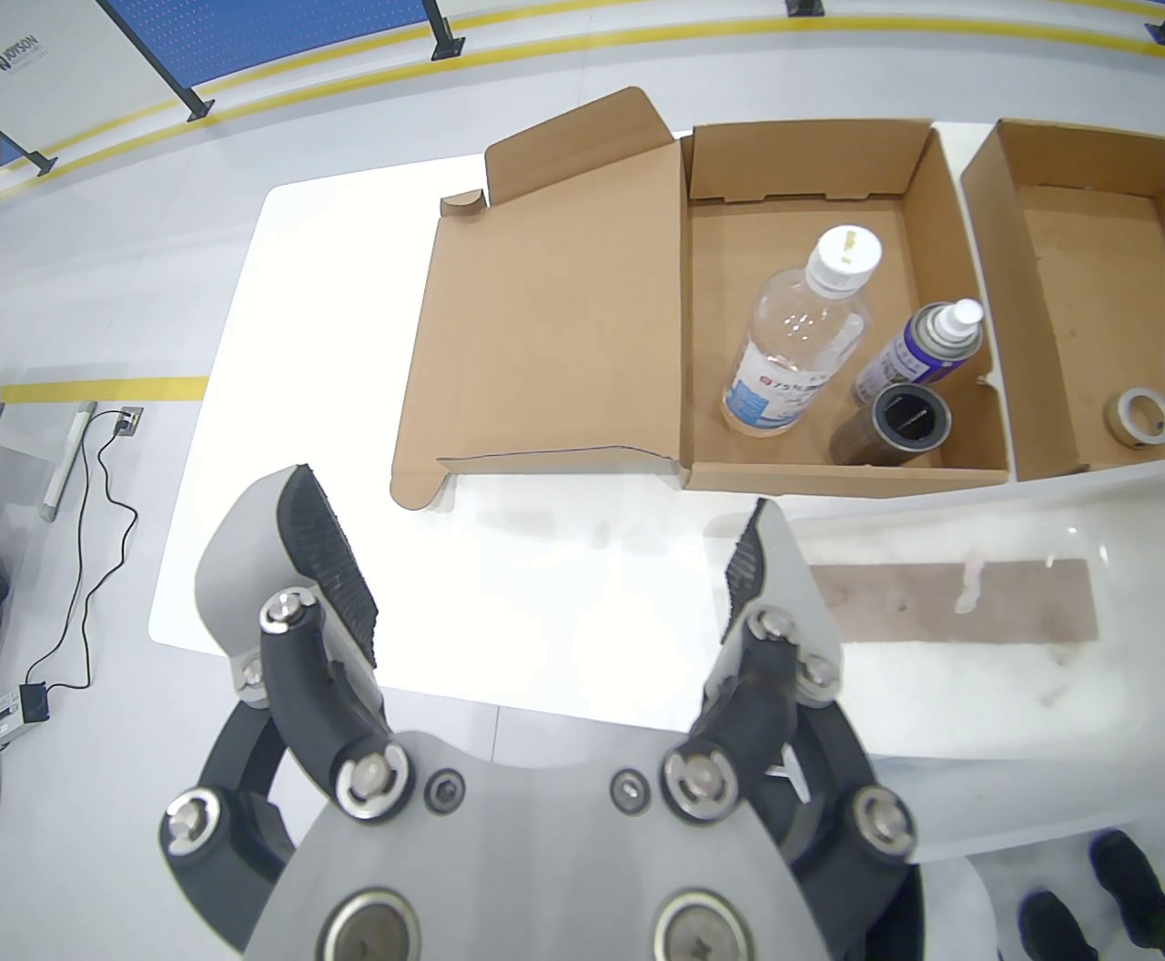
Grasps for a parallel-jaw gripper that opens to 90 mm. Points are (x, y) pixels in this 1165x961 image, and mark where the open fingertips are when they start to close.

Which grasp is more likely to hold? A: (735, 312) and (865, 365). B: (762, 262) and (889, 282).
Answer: B

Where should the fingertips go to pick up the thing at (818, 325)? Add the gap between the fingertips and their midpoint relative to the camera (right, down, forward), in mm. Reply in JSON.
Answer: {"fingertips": [[746, 270], [889, 340]], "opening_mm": 83, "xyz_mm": [143, -99, 230]}

